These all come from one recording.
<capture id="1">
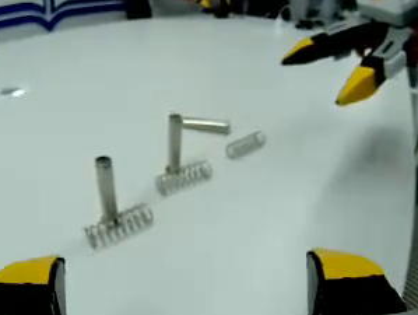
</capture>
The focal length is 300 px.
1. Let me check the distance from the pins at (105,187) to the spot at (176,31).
927 millimetres
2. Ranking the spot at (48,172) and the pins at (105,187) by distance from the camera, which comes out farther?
the spot at (48,172)
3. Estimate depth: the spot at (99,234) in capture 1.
208 millimetres
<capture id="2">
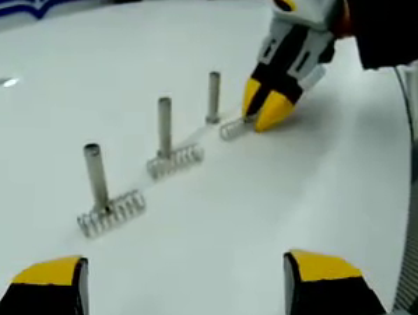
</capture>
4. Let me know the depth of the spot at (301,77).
288 millimetres
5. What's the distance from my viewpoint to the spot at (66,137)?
296 millimetres
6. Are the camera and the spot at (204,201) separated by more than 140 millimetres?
yes
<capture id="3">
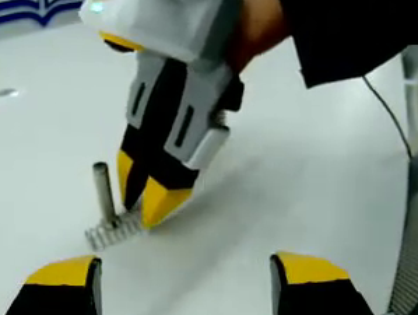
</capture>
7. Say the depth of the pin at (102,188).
201 millimetres
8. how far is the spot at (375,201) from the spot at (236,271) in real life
168 millimetres
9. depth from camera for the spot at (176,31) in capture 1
993 millimetres
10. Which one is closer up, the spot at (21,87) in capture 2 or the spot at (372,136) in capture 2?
the spot at (372,136) in capture 2
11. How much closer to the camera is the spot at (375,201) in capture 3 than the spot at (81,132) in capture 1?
63 millimetres
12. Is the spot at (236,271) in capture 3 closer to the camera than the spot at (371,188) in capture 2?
yes
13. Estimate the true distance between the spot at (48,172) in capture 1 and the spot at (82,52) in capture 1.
528 millimetres
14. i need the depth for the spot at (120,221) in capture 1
221 millimetres
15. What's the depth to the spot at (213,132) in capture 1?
362 millimetres
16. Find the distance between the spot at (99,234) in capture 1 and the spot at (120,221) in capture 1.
20 millimetres
